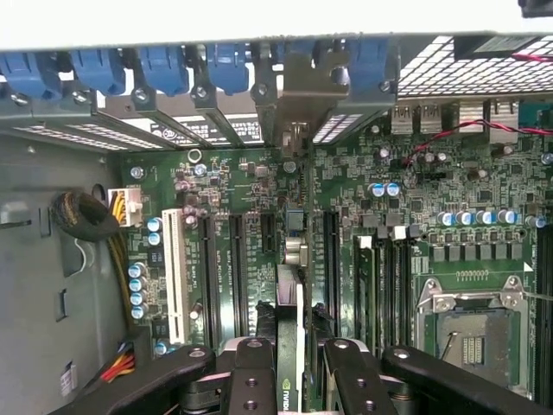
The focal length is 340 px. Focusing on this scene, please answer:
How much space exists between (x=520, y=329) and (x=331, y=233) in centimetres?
14.7

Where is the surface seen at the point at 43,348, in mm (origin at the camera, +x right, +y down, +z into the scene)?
(-108, 64, 156)

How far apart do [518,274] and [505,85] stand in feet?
0.429

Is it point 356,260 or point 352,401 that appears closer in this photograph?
point 352,401

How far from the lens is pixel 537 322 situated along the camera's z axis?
0.753 feet

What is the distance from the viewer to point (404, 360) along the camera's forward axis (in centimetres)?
9.7

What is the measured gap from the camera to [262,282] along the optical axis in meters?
0.227

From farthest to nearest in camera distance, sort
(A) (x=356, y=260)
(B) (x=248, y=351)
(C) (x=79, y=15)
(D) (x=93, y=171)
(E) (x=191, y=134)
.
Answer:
(A) (x=356, y=260) > (D) (x=93, y=171) > (E) (x=191, y=134) > (B) (x=248, y=351) > (C) (x=79, y=15)

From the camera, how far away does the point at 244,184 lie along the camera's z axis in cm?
22.4

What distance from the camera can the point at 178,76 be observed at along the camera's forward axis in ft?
0.333

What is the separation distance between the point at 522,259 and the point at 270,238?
0.171 meters

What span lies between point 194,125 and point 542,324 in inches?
10.04

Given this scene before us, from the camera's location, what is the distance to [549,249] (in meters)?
0.222

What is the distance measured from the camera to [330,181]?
0.734 feet

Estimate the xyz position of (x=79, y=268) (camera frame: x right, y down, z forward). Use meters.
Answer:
(-0.106, 0.031, 0.181)

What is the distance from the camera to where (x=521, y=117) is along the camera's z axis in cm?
21.4

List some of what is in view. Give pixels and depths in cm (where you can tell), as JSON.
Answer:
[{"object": "gpu", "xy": [292, 255]}, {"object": "open CPU socket", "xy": [472, 334], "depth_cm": 22.8}]

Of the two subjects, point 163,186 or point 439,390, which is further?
point 163,186
